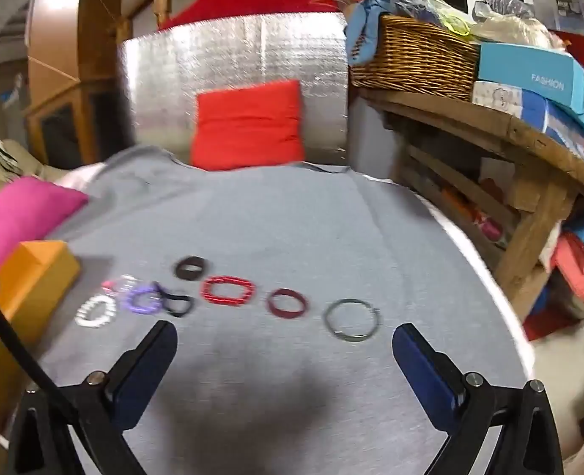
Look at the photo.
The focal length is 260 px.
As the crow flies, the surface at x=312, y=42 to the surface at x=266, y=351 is 1043 millimetres.
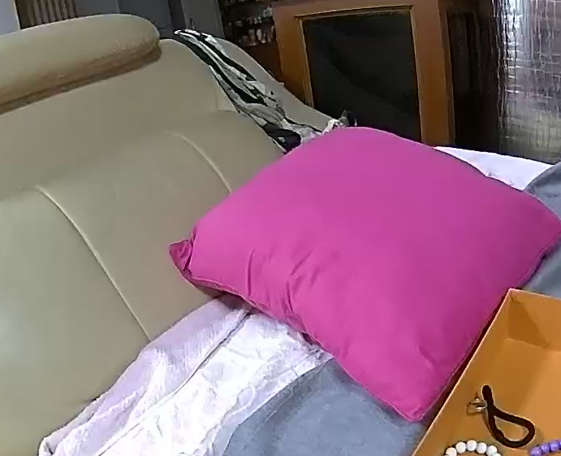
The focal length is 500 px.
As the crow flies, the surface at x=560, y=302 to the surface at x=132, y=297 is 473 millimetres.
